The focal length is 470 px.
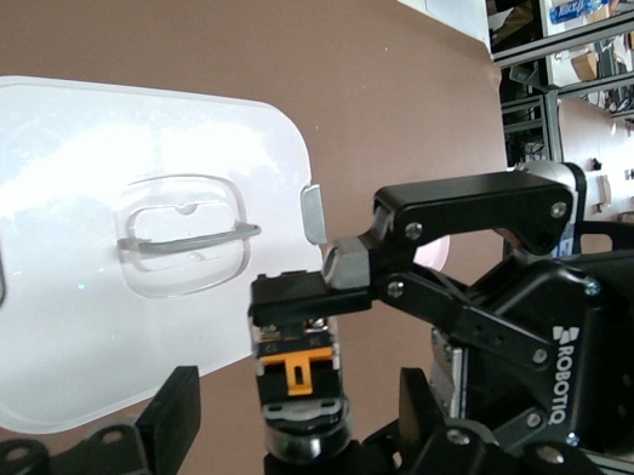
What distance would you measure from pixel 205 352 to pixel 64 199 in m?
0.16

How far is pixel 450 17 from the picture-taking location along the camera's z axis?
3.588ft

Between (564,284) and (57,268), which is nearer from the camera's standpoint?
(564,284)

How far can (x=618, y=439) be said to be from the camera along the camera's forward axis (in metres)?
0.17

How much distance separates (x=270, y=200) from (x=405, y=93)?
58.3 cm

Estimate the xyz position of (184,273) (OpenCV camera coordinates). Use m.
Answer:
(-0.106, 0.029, 0.382)

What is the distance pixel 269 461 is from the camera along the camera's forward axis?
7.26 inches

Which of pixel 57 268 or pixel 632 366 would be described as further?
pixel 57 268

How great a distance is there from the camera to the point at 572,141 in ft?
6.46

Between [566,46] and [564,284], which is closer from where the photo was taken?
[564,284]

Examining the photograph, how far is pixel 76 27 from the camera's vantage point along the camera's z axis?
0.47 m

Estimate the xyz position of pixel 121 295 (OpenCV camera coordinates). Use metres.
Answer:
(-0.141, 0.041, 0.343)

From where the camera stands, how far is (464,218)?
144 millimetres

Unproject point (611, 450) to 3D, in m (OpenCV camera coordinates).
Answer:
(0.108, 0.078, 0.170)

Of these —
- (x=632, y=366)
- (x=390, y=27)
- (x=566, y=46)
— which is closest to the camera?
(x=632, y=366)

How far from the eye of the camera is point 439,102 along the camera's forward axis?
3.396 feet

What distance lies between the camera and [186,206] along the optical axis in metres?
0.39

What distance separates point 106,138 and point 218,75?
0.29 meters

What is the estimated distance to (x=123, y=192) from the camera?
0.35 metres

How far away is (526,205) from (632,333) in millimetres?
60

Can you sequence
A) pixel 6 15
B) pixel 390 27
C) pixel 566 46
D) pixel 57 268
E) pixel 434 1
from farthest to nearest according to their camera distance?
pixel 566 46 → pixel 434 1 → pixel 390 27 → pixel 6 15 → pixel 57 268

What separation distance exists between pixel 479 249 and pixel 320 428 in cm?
106.5

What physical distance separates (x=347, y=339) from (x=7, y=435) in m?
0.47
